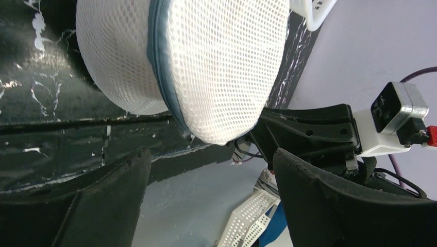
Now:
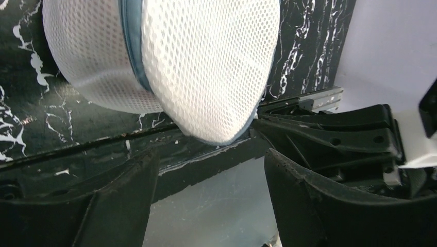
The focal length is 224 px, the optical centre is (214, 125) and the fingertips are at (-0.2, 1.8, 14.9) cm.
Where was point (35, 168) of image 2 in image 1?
[2, 140]
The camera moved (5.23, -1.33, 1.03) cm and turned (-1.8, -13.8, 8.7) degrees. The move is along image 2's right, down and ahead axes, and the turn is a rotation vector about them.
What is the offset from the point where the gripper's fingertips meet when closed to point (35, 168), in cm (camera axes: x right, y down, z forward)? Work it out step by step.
Same point in image 1: (2, 140)
Lens distortion: small
Corrected for the turn = (2, 140) rotated by (1.8, 13.8, -8.7) degrees = (90, 154)
Parallax in x = 90 - 35 = 55 px
Pixels from centre = 90 - 214 = -124 px
Depth = (focal length * move right - pixels from centre * move ahead) / parallax = (224 * 5.23 - (-124) * 1.03) / 55 = (1171.52 - (-127.72)) / 55 = 1299.24 / 55 = 23.6 cm
Right of the camera ≈ -19.2 cm
Down from the camera ≈ 4.6 cm
Offset = (right, down, depth) - fingertips = (-19.2, 4.6, 23.6) - (-0.2, 1.8, 14.9) = (-19.0, 2.8, 8.7) cm
Between the fingers? no
